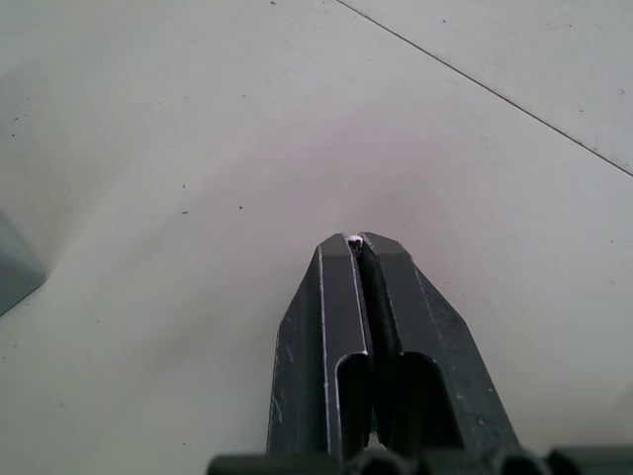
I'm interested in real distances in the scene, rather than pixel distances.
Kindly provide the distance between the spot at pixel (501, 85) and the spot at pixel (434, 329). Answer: 121 mm
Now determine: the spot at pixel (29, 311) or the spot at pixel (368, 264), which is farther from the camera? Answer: The spot at pixel (29, 311)
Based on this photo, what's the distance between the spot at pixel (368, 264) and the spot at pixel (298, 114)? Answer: 85 mm
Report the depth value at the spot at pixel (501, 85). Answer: 146 mm
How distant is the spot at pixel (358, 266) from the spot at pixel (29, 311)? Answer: 98 mm
